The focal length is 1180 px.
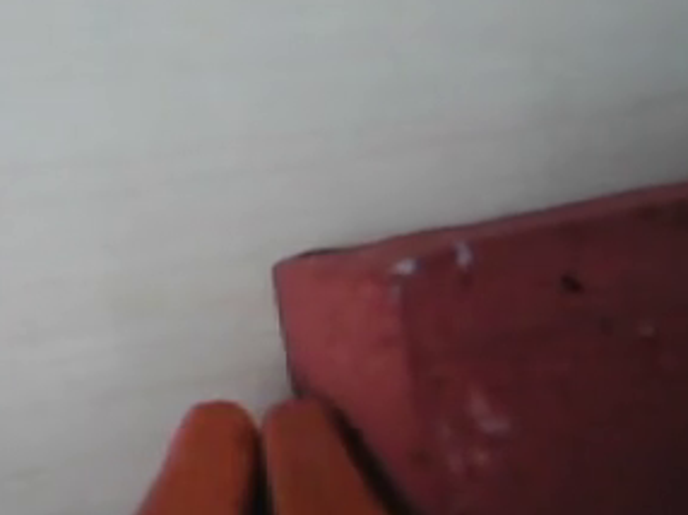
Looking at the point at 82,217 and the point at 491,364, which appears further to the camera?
the point at 82,217

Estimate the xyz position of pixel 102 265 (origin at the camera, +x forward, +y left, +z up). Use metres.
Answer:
(0.138, 0.028, -0.001)

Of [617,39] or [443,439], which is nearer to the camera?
[443,439]

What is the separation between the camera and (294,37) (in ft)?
0.474

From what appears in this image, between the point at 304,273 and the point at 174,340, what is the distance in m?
0.022

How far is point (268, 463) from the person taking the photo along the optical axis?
0.103 meters

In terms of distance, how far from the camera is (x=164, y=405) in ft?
0.457

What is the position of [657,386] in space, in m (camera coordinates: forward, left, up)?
(0.101, -0.026, -0.010)

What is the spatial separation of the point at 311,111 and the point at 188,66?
1.6 cm

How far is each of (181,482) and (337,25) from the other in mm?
69

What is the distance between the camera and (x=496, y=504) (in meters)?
0.098

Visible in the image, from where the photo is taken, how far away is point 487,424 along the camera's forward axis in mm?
98

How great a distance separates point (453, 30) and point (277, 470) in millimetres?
71

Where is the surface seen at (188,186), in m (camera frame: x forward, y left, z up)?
(0.141, 0.019, 0.008)

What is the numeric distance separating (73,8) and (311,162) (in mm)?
34

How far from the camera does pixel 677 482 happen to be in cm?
10.2

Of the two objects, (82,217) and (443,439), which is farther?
(82,217)

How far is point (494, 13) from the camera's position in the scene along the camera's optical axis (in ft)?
0.496

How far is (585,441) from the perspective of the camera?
0.328 feet

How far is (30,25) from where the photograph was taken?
0.448 ft
